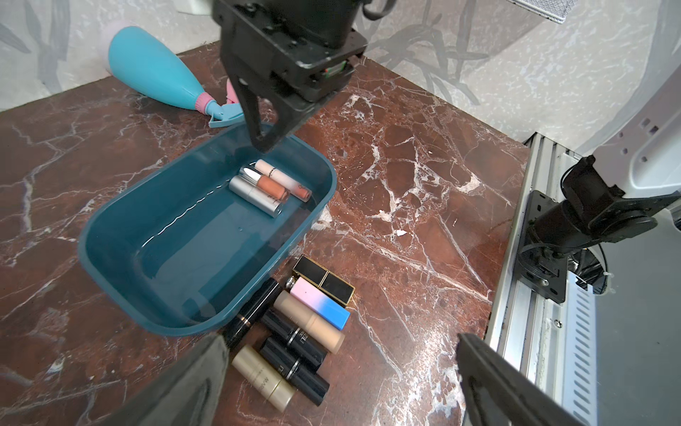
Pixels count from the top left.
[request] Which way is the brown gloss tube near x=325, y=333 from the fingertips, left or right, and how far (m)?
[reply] 0.015 to the left
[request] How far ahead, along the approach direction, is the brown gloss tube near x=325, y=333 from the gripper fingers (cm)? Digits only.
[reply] 10.9
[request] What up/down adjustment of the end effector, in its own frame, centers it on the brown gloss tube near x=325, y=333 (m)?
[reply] 0.135 down
